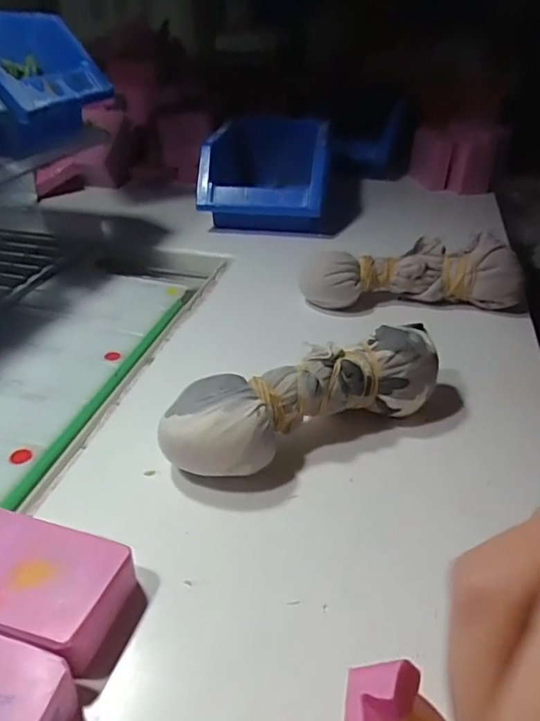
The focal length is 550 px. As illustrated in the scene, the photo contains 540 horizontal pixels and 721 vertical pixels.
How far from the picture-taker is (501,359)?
0.381 meters

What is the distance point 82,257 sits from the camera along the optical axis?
1.732 ft

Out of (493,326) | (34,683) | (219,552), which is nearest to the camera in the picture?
(34,683)

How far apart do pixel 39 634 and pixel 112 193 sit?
1.920ft

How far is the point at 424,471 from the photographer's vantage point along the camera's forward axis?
0.287 meters

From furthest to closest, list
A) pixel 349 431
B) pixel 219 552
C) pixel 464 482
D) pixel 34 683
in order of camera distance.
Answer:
pixel 349 431, pixel 464 482, pixel 219 552, pixel 34 683

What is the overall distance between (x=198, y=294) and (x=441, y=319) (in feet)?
0.636

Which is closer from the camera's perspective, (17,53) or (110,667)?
(110,667)

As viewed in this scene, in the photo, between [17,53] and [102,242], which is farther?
[102,242]

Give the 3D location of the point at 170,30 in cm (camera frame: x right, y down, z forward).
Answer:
(-16.2, -53.6, 89.1)

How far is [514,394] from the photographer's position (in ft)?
1.101

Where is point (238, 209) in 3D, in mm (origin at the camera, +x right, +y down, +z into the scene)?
(-31, -148, 537)

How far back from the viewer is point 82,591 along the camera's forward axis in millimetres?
204

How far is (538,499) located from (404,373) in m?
0.089

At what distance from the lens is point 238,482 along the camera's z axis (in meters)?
0.272

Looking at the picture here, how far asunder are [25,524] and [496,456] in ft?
0.769

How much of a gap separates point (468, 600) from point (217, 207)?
0.487 meters

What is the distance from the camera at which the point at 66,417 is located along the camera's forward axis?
1.009ft

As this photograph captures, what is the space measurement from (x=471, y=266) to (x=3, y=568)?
35.5 centimetres

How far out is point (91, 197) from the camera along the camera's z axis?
655mm

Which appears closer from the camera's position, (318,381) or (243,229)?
(318,381)

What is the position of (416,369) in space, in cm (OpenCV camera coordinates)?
(8.0, 0.5, 29.9)

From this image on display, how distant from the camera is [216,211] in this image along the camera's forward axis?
54.9 centimetres
